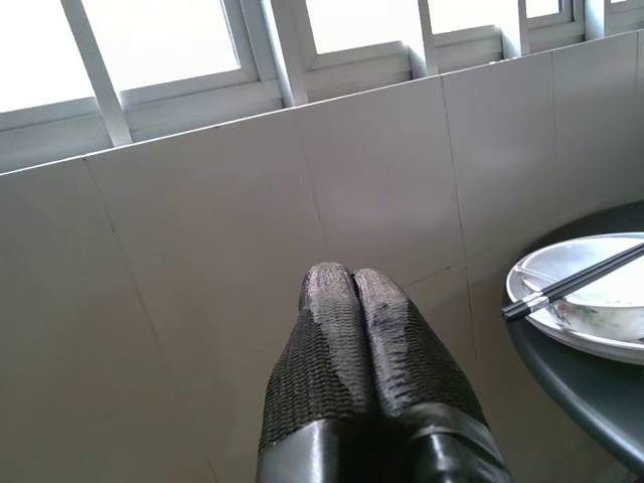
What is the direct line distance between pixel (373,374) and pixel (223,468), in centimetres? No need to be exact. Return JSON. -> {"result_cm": 44}
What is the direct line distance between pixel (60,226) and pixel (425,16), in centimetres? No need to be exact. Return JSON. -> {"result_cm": 46}
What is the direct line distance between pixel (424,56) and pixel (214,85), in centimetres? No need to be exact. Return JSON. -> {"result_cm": 26}
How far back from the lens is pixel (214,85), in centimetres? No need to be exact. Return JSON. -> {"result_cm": 44}
